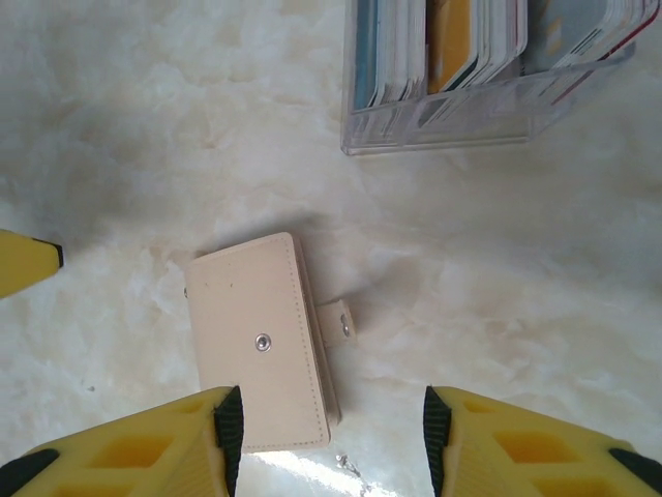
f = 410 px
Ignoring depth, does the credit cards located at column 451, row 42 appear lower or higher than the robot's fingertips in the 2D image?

Higher

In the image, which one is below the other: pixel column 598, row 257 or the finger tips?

The finger tips

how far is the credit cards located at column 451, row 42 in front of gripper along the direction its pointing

Approximately 103 millimeters

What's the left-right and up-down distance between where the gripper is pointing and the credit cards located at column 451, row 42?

45 millimeters to the right, 77 millimeters up

